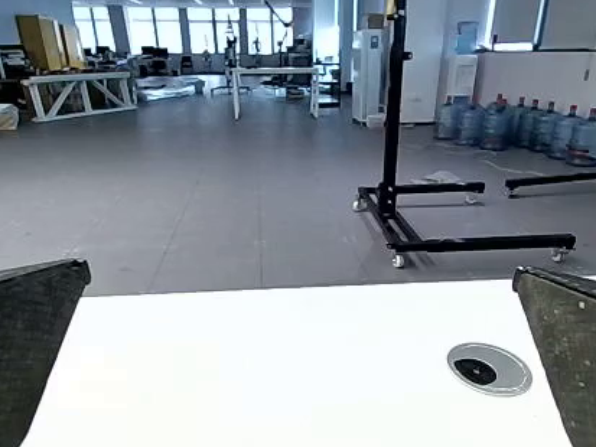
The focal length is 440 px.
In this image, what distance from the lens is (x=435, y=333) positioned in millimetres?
370

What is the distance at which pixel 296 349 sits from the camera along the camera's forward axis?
358 millimetres

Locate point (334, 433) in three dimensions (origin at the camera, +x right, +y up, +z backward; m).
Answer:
(0.023, -0.137, -0.279)

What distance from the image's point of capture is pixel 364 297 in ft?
1.397

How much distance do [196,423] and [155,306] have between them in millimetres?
158

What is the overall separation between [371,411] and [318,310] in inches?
4.99

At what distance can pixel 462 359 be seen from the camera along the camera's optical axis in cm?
33.9

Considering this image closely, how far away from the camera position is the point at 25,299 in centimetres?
7.9

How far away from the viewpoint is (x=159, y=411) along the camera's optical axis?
30.1 cm

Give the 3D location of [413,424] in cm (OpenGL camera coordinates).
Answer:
(7.6, -13.3, -28.3)

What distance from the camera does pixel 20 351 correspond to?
0.253ft

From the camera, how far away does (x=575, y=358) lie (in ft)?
0.242

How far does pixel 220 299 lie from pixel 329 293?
0.357 feet

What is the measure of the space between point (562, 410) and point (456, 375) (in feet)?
0.876

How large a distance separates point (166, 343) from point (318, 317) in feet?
0.436

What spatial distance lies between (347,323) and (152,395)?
0.169 meters

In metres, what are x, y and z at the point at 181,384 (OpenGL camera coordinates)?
(-0.087, -0.120, -0.325)

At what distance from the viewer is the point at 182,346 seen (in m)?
0.366
